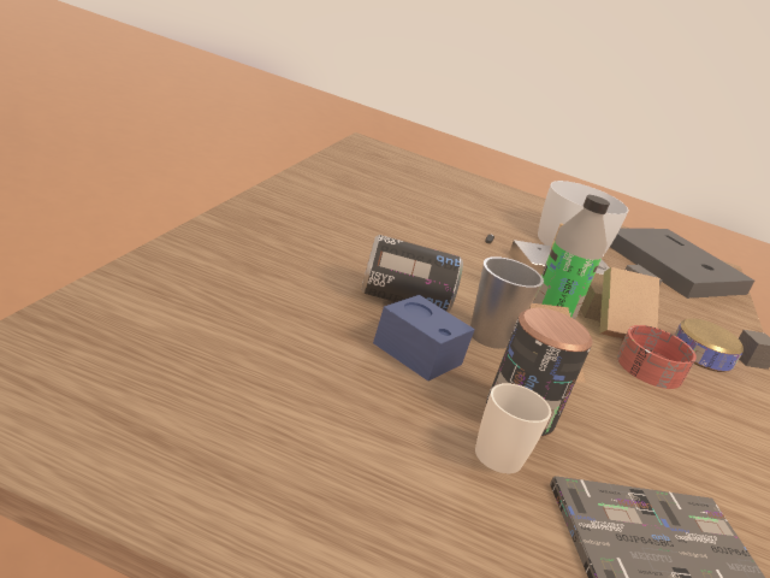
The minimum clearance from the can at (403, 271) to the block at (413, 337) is 3.2 centimetres.
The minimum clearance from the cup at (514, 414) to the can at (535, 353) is 1.6 centimetres.
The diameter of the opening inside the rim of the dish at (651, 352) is 7.9 centimetres.
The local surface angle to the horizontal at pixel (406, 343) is 90 deg.
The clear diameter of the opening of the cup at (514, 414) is 5.3 centimetres.
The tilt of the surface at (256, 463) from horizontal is 0 deg.
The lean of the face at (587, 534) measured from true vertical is 89 deg.
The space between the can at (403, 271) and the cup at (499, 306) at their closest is 2.2 centimetres.
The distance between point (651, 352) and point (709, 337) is 8.7 centimetres.
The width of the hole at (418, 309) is 3.2 centimetres.
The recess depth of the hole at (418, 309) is 0.3 centimetres.
